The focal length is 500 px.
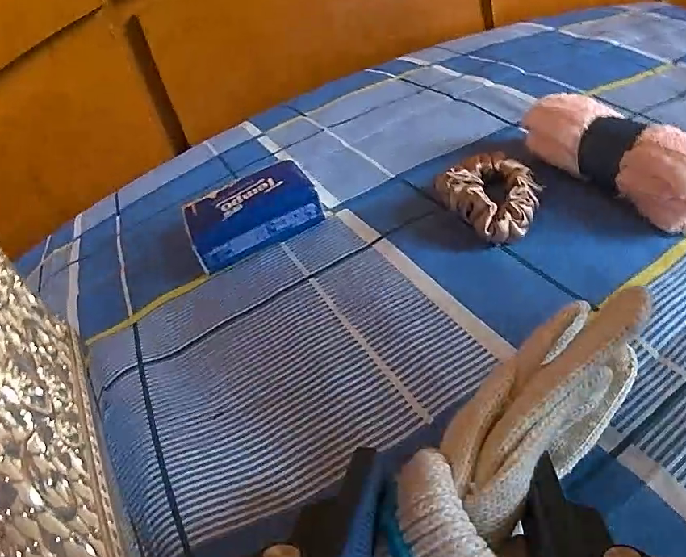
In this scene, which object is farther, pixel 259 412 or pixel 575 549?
pixel 259 412

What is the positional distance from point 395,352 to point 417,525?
0.100m

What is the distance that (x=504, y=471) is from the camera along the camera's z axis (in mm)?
99

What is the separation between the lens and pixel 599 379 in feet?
0.331

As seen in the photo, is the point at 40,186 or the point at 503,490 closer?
the point at 503,490

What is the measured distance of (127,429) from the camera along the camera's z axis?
194 millimetres

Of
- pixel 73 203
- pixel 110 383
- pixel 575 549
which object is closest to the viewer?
pixel 575 549

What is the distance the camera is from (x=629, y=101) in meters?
0.309

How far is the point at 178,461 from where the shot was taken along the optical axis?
0.570 ft

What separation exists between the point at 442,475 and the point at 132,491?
0.129 metres

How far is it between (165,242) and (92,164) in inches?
7.62

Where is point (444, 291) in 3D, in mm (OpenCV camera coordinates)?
(43, 5, 209)

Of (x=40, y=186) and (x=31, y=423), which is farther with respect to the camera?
(x=40, y=186)

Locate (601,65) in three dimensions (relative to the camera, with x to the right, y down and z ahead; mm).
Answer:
(217, -198, 370)

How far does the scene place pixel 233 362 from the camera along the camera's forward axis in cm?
21.0

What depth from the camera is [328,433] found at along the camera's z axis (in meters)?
0.168

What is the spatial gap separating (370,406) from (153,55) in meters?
0.397

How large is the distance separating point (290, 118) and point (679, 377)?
0.367m

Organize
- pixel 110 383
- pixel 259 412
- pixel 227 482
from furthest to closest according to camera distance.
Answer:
1. pixel 110 383
2. pixel 259 412
3. pixel 227 482

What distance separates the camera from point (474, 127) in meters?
0.321

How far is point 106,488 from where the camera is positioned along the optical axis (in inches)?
5.39

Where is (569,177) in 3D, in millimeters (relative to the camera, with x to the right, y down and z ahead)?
(121, -58, 249)

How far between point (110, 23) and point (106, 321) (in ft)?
0.940
